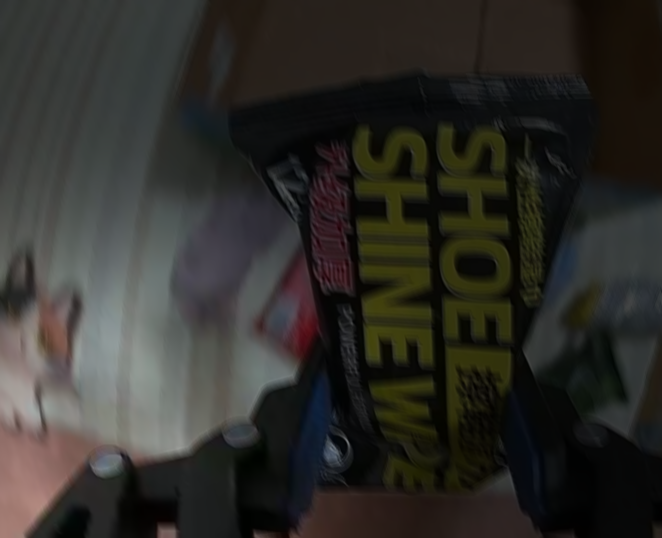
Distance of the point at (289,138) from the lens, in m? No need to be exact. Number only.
0.09

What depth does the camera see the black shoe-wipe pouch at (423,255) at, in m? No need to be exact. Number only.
0.09

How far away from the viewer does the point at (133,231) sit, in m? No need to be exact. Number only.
0.35

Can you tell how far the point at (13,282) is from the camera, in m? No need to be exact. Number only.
0.35

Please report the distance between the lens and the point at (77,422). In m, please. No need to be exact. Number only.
0.34

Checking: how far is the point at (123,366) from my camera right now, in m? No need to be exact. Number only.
0.35

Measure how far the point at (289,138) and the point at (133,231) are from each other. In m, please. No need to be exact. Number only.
0.30

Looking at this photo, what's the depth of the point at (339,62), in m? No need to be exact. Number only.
0.36

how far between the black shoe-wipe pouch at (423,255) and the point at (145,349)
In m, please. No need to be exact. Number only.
0.31

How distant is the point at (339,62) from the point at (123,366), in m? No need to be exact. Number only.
0.31

